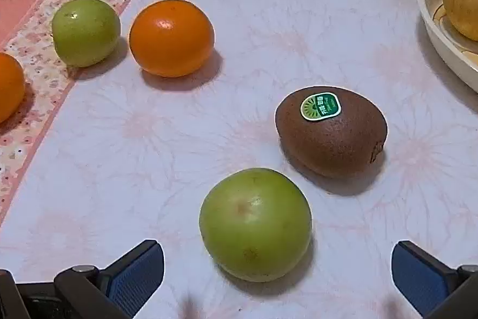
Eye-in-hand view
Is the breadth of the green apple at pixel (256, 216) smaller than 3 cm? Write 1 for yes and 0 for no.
0
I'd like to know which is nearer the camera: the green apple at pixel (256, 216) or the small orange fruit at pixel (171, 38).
The green apple.
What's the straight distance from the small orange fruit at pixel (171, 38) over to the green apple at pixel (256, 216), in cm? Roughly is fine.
Approximately 14 cm.
